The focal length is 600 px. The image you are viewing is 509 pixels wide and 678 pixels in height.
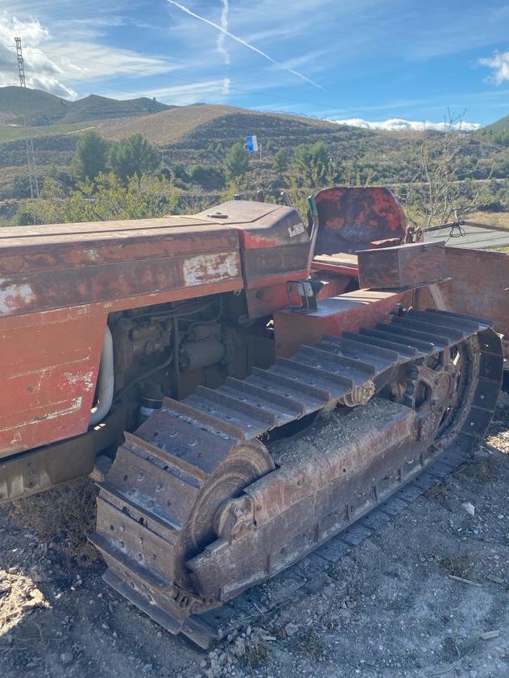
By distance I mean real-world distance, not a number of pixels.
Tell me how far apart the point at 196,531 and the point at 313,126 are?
61.2 metres

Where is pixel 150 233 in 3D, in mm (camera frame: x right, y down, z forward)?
(-564, -568, 3259)

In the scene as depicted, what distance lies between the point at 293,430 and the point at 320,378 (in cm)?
55

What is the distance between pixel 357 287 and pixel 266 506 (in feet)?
9.33

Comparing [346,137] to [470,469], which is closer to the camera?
[470,469]

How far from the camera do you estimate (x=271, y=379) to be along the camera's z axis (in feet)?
12.1

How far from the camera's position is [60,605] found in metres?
3.39

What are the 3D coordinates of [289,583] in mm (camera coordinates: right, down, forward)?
(208, 1450, 3528)

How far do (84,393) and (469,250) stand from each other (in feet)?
14.7

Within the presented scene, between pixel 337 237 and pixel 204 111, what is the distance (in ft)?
209

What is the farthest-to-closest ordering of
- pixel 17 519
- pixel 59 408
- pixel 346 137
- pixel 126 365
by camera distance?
pixel 346 137 → pixel 17 519 → pixel 126 365 → pixel 59 408

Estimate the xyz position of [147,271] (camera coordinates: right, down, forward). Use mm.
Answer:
(-562, -354, 3172)

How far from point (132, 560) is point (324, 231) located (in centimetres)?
453

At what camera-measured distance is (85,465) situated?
3.35 meters

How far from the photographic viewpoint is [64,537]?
398 centimetres

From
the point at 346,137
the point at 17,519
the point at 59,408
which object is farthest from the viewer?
the point at 346,137

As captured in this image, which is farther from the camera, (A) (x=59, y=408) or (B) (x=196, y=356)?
(B) (x=196, y=356)

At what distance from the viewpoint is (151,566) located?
2.95m

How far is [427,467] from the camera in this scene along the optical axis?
4.88m

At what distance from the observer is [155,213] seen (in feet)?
48.0

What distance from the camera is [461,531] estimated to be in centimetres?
413

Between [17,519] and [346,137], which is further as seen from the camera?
[346,137]

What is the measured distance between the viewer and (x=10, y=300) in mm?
2669
